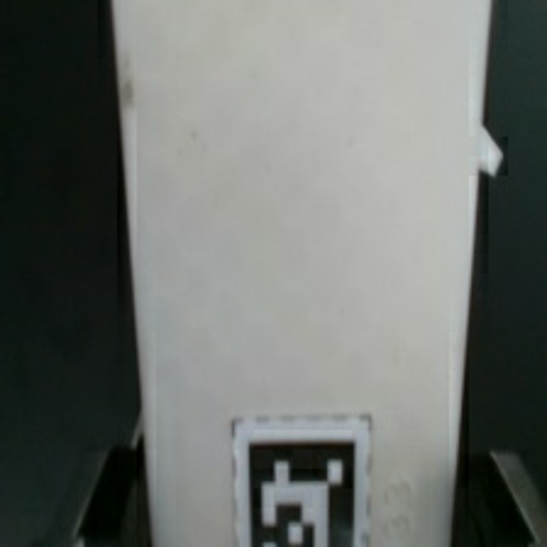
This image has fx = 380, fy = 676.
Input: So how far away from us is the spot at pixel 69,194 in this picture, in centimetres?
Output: Roughly 22.4 centimetres.
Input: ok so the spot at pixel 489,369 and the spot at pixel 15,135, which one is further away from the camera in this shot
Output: It would be the spot at pixel 489,369.
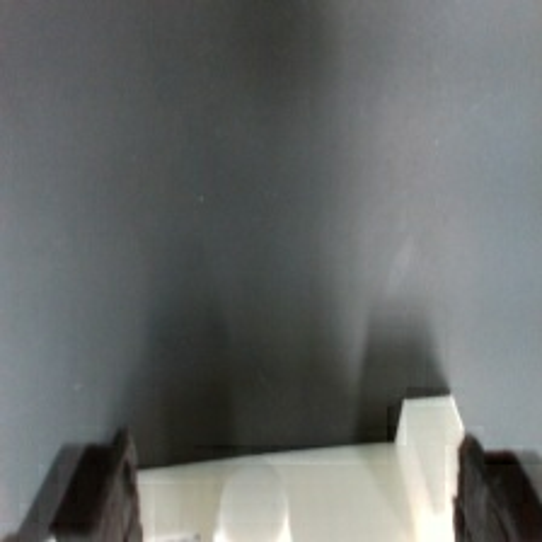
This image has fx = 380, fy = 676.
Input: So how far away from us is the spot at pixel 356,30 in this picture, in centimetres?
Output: Roughly 9.7 centimetres.
